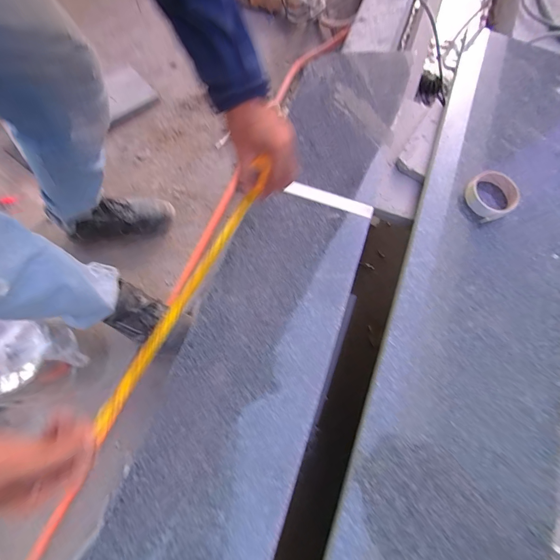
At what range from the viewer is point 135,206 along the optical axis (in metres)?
0.788

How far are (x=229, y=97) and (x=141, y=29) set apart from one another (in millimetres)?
1132

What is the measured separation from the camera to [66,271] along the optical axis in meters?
0.424

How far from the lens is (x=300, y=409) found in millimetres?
444

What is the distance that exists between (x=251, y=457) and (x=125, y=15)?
152.0 cm

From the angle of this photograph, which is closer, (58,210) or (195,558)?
(195,558)

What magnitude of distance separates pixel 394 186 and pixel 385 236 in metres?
0.270

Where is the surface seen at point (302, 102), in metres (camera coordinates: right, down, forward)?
(0.047, -0.365, 0.619)

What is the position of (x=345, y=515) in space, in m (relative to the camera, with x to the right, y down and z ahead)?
(0.085, 0.308, 0.393)

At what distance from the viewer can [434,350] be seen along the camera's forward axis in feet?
1.519

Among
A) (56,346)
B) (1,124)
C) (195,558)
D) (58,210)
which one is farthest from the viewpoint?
(1,124)

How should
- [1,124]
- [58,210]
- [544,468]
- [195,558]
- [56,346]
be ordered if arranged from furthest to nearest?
[1,124], [58,210], [56,346], [544,468], [195,558]

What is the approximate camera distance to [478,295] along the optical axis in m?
0.491

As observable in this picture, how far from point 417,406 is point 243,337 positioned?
277 mm

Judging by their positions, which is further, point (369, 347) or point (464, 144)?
point (369, 347)

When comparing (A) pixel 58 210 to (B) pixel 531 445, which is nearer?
(B) pixel 531 445

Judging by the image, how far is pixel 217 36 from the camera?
33.1 centimetres

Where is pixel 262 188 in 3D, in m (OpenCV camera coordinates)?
(-0.024, -0.128, 0.422)

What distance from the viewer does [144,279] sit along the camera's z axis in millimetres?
794

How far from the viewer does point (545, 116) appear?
59.5cm

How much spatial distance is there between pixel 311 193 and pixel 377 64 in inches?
14.18

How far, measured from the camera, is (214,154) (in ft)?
3.016

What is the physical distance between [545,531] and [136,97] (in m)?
1.392
